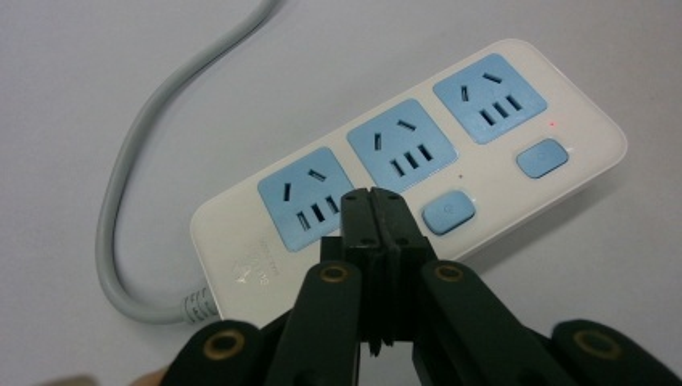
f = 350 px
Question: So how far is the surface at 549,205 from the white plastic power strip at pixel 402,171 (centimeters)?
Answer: 5.5 cm

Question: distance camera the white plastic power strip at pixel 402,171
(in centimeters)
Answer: 13.7 cm

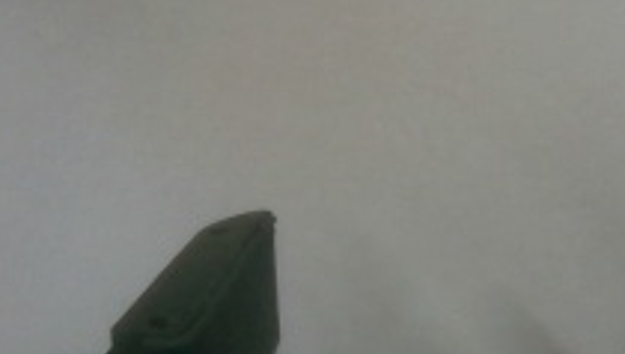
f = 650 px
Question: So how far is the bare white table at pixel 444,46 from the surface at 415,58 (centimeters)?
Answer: 1.0 cm

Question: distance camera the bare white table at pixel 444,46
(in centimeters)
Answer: 18.6 cm

